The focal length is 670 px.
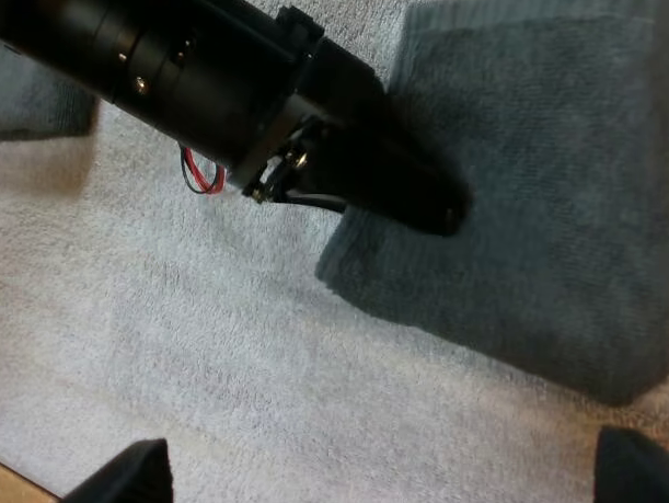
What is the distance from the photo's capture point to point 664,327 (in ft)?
0.90

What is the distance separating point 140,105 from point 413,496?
0.21m

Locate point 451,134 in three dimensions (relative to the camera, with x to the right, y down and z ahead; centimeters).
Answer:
(5.8, -5.8, 33.0)

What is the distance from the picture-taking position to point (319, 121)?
0.786ft

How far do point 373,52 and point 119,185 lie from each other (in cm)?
18.6

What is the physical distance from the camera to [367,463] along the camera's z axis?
32.6 cm

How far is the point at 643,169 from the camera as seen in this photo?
11.33 inches

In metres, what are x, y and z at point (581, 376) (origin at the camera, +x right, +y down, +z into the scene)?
(0.107, 0.054, 0.288)

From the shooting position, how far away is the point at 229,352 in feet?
1.23

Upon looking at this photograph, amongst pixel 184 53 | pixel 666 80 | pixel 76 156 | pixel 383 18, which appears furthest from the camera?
pixel 76 156

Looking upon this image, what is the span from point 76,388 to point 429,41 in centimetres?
29.6

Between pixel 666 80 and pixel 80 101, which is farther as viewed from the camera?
pixel 80 101

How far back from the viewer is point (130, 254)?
0.42 metres

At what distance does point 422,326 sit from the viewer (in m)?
0.32

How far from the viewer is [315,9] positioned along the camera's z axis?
0.38 m

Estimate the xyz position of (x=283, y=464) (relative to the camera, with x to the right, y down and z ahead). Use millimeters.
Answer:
(-27, 111, 347)

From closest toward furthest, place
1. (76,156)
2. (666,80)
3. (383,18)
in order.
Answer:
(666,80) < (383,18) < (76,156)

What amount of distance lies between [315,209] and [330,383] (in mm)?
93

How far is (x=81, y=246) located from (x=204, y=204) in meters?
0.10

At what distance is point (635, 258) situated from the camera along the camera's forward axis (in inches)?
11.16

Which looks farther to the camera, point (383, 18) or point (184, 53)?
point (383, 18)

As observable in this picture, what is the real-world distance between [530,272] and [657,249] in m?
0.05

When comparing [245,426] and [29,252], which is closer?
[245,426]
